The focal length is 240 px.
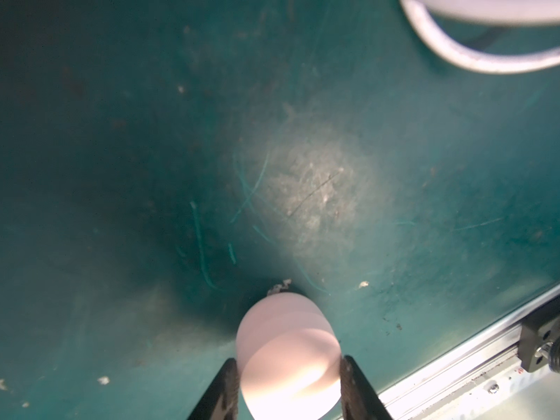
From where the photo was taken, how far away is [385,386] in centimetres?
15.1

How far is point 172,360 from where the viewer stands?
9.9 cm

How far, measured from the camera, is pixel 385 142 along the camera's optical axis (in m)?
0.083

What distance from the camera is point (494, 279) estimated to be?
131 millimetres

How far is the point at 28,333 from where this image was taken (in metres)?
0.080

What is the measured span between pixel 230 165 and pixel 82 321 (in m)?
0.073

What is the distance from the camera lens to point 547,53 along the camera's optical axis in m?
0.084

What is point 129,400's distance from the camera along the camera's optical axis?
0.102 meters

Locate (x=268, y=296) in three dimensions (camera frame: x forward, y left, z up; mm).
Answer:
(95, 4, -34)

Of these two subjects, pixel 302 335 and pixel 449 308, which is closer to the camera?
pixel 302 335

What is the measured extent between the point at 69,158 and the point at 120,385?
89 millimetres

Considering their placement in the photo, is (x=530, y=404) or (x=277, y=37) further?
(x=530, y=404)

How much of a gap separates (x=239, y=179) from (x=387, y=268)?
0.260 feet

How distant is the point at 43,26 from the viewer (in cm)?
5.6

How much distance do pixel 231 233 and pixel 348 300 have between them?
6.6 cm

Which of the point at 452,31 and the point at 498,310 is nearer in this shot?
the point at 452,31

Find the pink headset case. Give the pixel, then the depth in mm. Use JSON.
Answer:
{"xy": [285, 337], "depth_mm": 78}

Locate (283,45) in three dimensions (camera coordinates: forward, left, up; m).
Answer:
(0.066, -0.001, 0.041)
